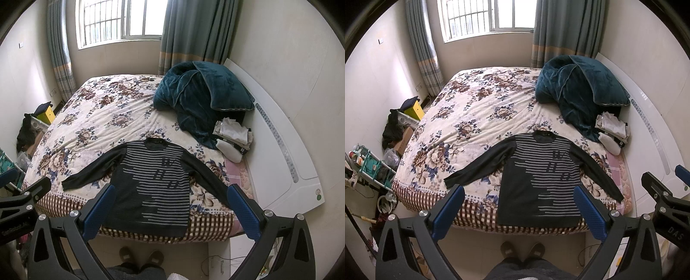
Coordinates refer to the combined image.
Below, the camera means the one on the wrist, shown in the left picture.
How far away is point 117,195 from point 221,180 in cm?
71.1

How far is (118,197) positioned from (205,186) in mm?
571

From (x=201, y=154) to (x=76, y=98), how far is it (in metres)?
1.63

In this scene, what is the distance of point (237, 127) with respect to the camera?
3.481 ft

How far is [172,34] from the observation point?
4.334ft

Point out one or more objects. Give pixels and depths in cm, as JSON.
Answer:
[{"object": "teal blanket", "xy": [194, 97], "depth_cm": 113.1}, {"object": "headboard", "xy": [280, 154], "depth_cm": 70.0}]

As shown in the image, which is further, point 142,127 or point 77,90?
point 77,90

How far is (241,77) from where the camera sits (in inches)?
47.96

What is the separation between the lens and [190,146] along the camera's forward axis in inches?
42.12

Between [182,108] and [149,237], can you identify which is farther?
[182,108]

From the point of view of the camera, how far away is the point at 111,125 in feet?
3.55

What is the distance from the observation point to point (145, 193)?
2.537ft

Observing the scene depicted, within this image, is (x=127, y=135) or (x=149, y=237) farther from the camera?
(x=127, y=135)

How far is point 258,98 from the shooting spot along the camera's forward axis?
3.193 feet

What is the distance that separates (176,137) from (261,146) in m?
0.72

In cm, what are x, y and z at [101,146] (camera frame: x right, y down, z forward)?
(-55.9, 0.0, 93.7)

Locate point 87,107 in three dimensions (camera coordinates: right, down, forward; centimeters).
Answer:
(-93.8, -43.2, 119.3)

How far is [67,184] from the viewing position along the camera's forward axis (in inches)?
26.87
